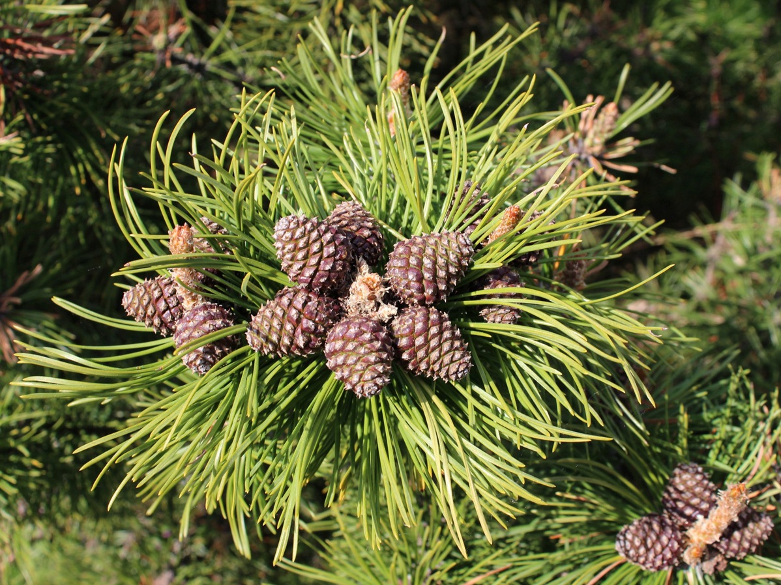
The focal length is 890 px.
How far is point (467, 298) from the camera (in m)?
0.291
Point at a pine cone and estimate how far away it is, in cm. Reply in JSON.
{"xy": [292, 323], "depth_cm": 26.7}
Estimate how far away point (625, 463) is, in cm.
35.9
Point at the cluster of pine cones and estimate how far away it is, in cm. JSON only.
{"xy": [341, 296], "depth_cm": 28.4}
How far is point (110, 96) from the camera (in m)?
0.405
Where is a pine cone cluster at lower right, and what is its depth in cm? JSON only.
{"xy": [679, 521], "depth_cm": 32.4}
